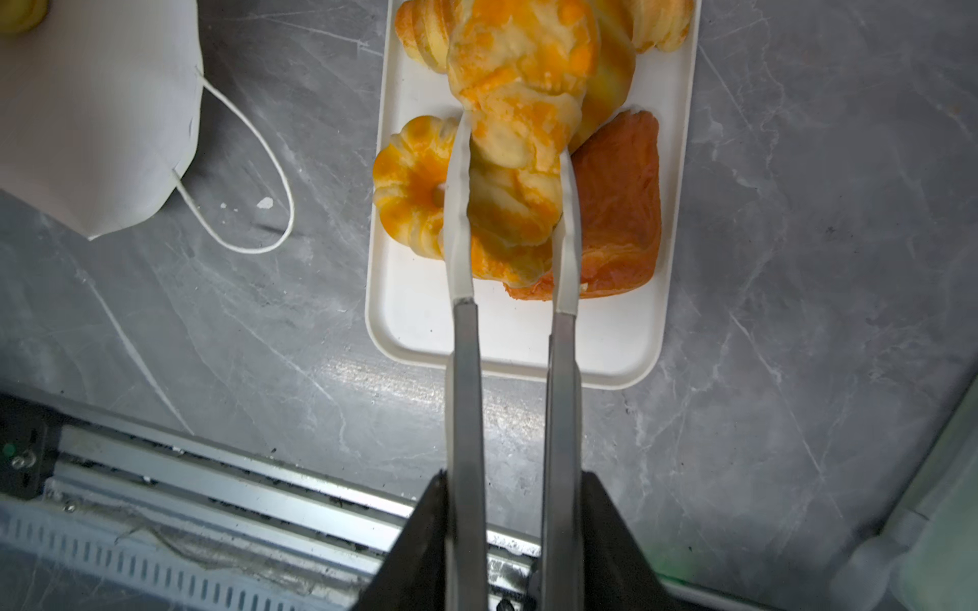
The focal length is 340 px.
- depth at the white tray located at [409, 308] (cm): 26.7
- L/R offset to the white tray located at [409, 308] (cm; use signs: + is right): -7.6
